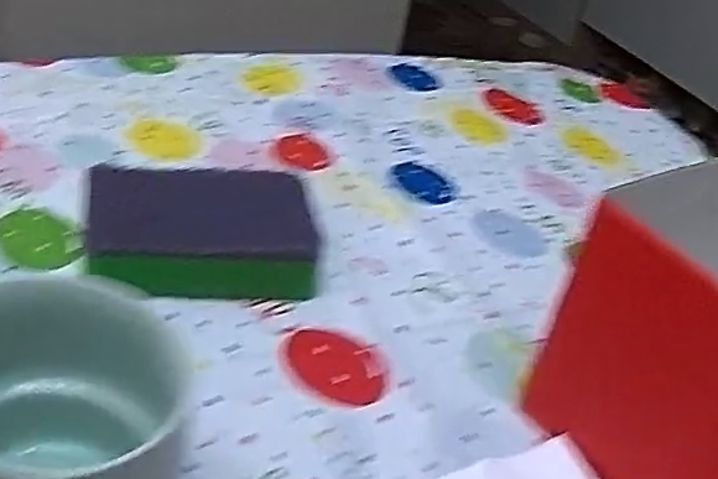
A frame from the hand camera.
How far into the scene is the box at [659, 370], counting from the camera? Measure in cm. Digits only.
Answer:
30.9
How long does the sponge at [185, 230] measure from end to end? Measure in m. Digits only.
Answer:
0.101
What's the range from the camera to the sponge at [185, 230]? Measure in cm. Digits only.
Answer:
39.1
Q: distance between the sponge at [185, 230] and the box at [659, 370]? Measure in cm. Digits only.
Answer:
20.1
